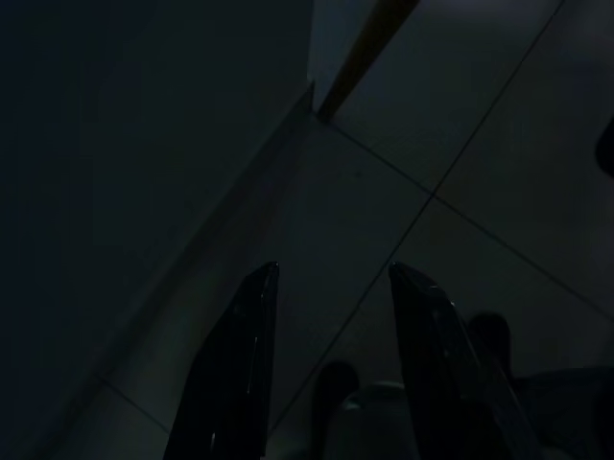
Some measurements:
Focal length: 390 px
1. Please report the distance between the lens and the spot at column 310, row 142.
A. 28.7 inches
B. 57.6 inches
A. 28.7 inches
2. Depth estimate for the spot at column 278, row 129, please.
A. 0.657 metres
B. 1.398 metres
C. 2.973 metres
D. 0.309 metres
A. 0.657 metres
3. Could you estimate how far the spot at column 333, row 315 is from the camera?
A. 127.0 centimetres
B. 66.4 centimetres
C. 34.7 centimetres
B. 66.4 centimetres
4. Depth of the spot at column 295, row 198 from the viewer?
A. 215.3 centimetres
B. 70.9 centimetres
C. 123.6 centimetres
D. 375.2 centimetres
B. 70.9 centimetres
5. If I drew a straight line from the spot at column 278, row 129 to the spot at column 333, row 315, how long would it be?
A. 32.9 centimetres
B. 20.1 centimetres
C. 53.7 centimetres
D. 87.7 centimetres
A. 32.9 centimetres
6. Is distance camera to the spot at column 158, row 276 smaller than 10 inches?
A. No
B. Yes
A. No
